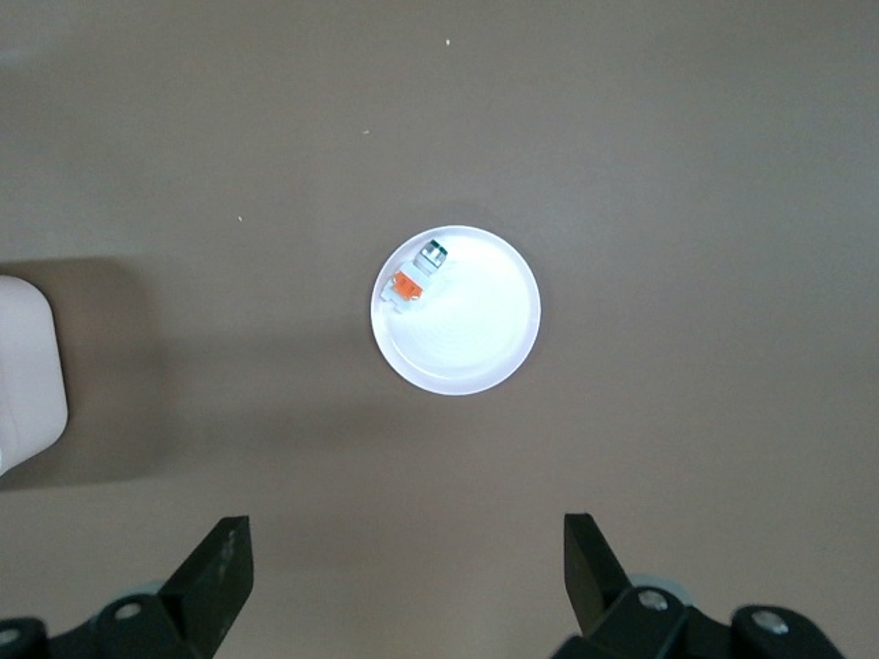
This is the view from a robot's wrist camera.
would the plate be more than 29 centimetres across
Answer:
No
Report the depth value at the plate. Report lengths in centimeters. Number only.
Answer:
59.6
